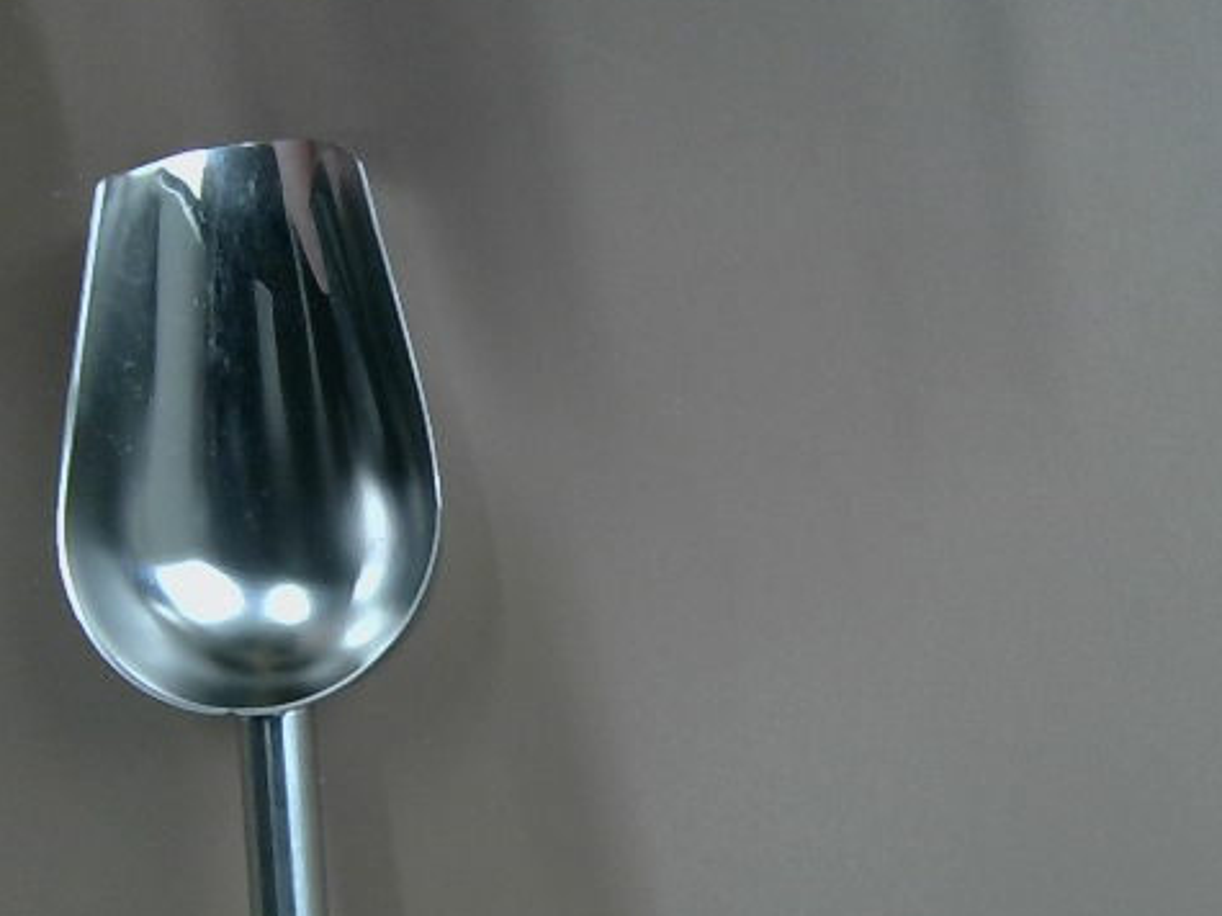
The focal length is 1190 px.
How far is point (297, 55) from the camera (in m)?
0.312
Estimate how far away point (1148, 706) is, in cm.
32.2
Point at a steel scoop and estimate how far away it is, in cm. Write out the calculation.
Position in the image: (258, 477)
Opposite edges: (66, 589), (406, 626)
Size in the image = √((406 − 66)² + (626 − 589)²) = 342 px
Physical size ≈ 8.5 cm
Depth = focal length × physical size ÷ size in the image = 1190 × 8.5 ÷ 342 = 29.6 cm
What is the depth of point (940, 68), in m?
0.301
